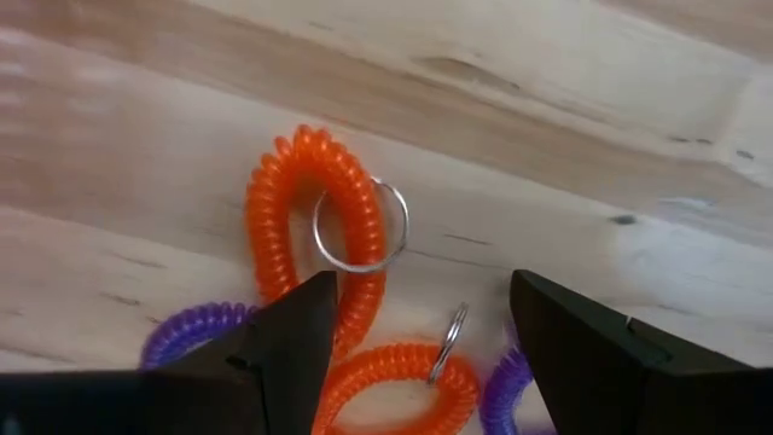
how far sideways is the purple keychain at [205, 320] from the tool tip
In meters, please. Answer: left: 0.063
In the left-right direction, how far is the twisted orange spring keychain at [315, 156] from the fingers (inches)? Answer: left: 1.2
